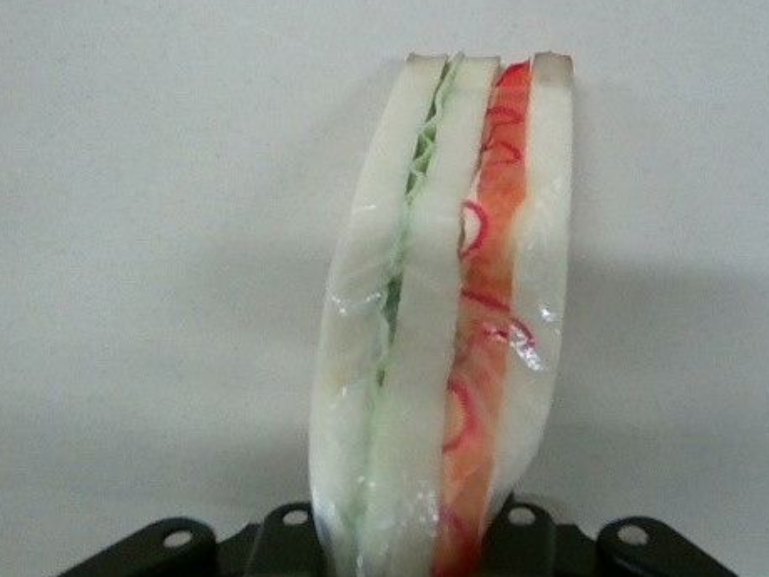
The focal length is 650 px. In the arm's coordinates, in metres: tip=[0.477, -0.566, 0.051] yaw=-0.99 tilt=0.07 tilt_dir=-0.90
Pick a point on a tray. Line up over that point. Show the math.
Tray: at (174, 32)
Going straight down, the gripper lands at: (426, 465)
Offset right in the image ≈ -0.067 m
Offset up in the image ≈ 0.112 m
Image right, in the arm's axes = (cos(yaw), sin(yaw)) = (cos(-0.99), sin(-0.99)) = (0.549, -0.836)
Image up, in the arm's axes = (-sin(yaw), cos(yaw)) = (0.836, 0.549)
Move = offset right × image right + offset up × image up = -0.067 × (0.549, -0.836) + 0.112 × (0.836, 0.549) = (0.057, 0.118) m
Goal = tip + move = (0.477, -0.566) + (0.057, 0.118) = (0.534, -0.448) m
Length of the move = √(0.057² + 0.118²) = 0.131 m
Already lined up (within 0.02 m)? 0.131 ≥ 0.02, so no
